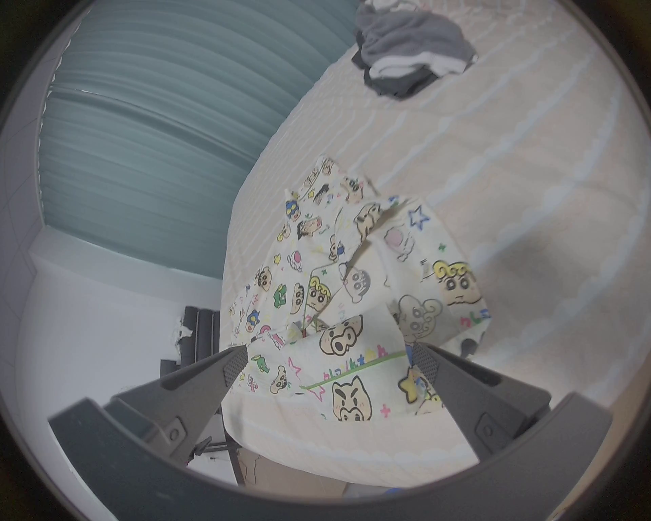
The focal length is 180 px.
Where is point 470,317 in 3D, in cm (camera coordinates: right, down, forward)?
(11.4, 4.4, 11.0)

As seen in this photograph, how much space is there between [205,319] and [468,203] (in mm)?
2362

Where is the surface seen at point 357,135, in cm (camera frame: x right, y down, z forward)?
(6.4, -24.6, 29.7)

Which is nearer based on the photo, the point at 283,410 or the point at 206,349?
the point at 283,410

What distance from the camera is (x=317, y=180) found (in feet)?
1.16

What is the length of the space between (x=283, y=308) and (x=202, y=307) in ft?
7.02

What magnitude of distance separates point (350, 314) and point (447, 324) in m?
0.11

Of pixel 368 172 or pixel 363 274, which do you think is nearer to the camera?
pixel 363 274

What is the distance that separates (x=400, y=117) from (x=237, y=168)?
146.3 centimetres

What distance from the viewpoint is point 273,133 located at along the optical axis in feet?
3.80

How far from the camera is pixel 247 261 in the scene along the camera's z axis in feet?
1.87

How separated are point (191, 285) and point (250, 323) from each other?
2102 millimetres

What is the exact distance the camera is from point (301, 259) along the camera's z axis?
1.020ft

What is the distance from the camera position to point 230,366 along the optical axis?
7.2 cm

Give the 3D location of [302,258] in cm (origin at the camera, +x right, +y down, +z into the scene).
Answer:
(-3.9, -0.3, 30.0)

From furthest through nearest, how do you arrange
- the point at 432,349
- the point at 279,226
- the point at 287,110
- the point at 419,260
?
the point at 287,110, the point at 279,226, the point at 419,260, the point at 432,349

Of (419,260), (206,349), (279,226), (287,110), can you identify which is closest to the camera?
(419,260)

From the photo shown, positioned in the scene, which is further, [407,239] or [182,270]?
[182,270]

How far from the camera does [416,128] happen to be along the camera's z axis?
0.20 m

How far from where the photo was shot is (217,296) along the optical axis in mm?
2100

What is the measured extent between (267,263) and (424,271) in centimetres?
33.2

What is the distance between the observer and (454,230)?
14.2cm

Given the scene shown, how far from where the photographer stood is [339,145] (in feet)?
1.10
